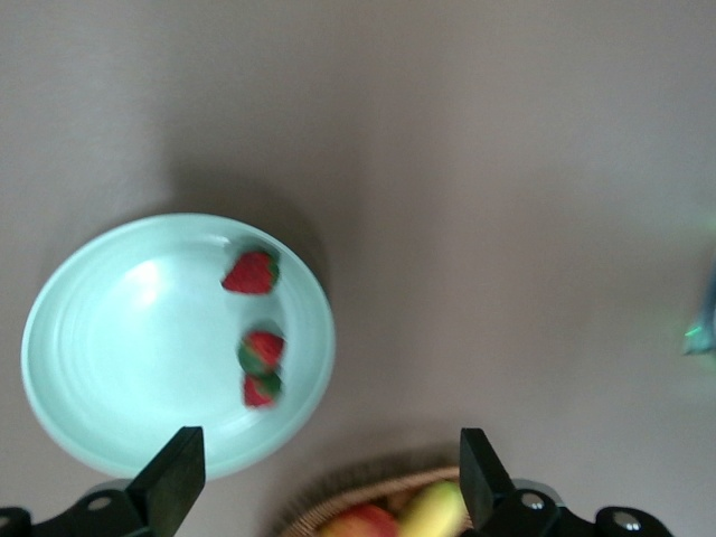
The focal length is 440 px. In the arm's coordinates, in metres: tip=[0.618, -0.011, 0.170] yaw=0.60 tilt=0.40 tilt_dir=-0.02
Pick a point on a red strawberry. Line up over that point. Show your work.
Red strawberry: at (254, 273)
Spot straight below the gripper: (270, 288)
Error right in the image ≈ -0.013 m
Error up in the image ≈ 0.021 m
Image right, in the arm's axes = (cos(yaw), sin(yaw)) = (cos(0.60), sin(0.60)) = (0.825, 0.565)
Image up, in the arm's axes = (-sin(yaw), cos(yaw)) = (-0.565, 0.825)
Move = error right × image right + error up × image up = -0.013 × (0.825, 0.565) + 0.021 × (-0.565, 0.825) = (-0.023, 0.010) m
New position = tip + move = (0.618, -0.011) + (-0.023, 0.010) = (0.595, -0.001) m
Length of the move = √((-0.023)² + 0.010²) = 0.025 m
Lined up before the move (within 0.02 m)? 0.025 ≥ 0.02, so no
